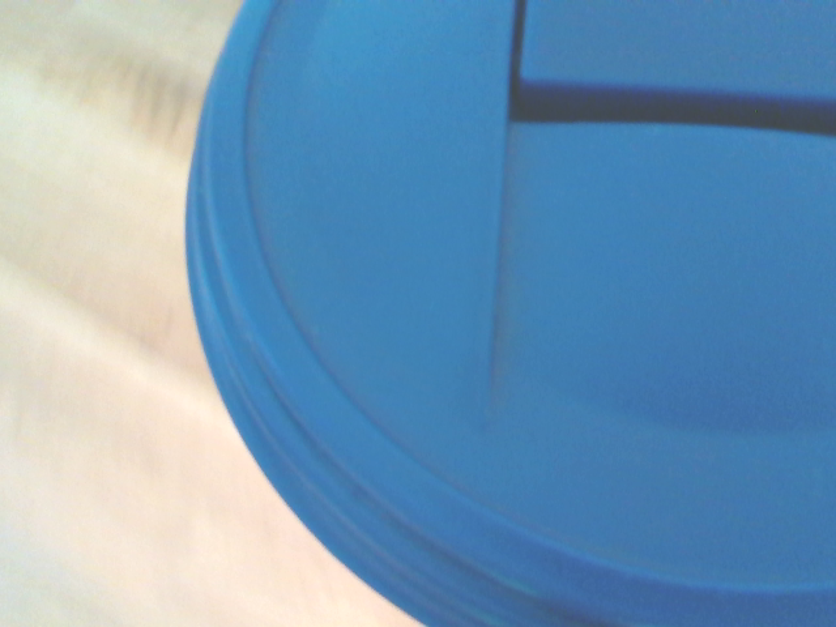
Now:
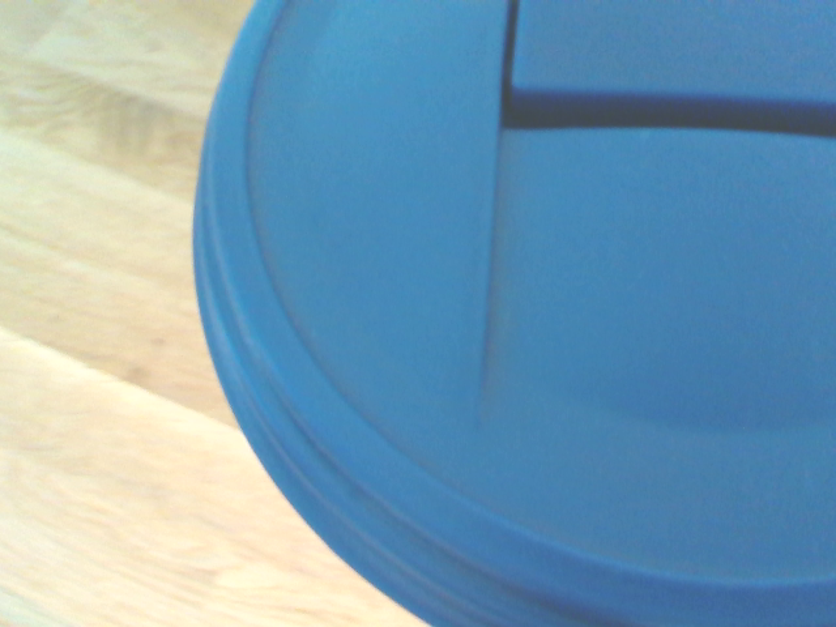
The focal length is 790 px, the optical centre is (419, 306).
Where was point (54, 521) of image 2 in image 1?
[53, 464]
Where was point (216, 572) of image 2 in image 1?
[192, 532]
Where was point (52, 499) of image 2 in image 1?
[54, 443]
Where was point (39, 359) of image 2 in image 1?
[55, 311]
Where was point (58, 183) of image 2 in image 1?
[88, 141]
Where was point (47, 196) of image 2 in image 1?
[77, 152]
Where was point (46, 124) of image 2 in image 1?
[83, 79]
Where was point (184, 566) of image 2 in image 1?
[165, 521]
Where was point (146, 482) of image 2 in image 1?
[140, 441]
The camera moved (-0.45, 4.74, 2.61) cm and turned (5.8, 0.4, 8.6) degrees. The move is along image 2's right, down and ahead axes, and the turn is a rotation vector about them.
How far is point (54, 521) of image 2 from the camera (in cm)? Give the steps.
Match in image 1: (53, 464)
Lens distortion: small
With the camera's turn undone = (53, 464) rotated by (-5.8, -0.4, -8.6) degrees = (70, 605)
Shift in y = 605 - 521 = 84 px
Pixels from centre = 605 - 306 = 299 px
Depth = (focal length * move down - pixels from centre * move ahead) / shift = (790 * 4.74 - 299 * 2.61) / 84 = (3744.6 - 780.39) / 84 = 2964.21 / 84 = 35.3 cm
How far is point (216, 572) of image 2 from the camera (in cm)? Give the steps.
Match in image 1: (192, 532)
Lens distortion: small
With the camera's turn undone = (192, 532) rotated by (-5.8, -0.4, -8.6) degrees = (221, 655)
Shift in y = 655 - 572 = 83 px
Pixels from centre = 655 - 306 = 349 px
Depth = (focal length * move down - pixels from centre * move ahead) / shift = (790 * 4.74 - 349 * 2.61) / 83 = (3744.6 - 910.89) / 83 = 2833.71 / 83 = 34.1 cm
